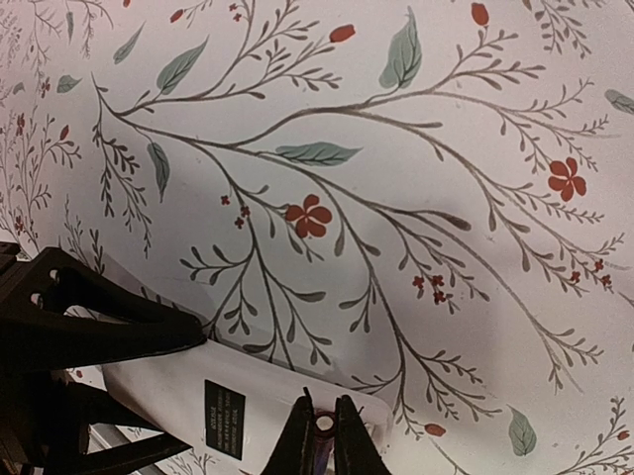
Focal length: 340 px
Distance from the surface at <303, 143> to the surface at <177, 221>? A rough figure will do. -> 0.06 m.
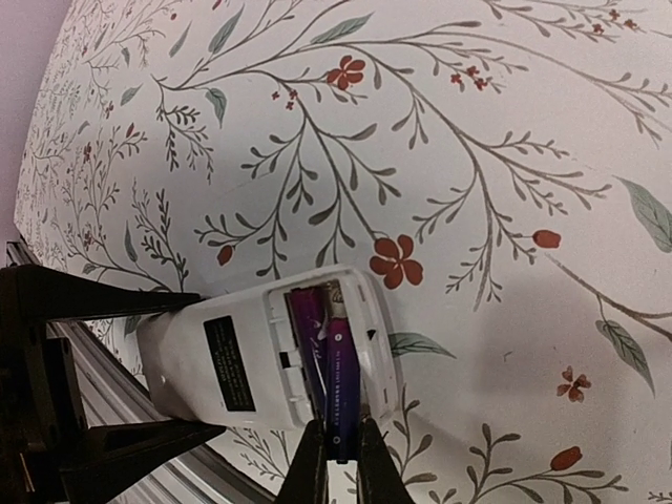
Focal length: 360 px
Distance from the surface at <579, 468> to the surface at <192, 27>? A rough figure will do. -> 0.28 m.
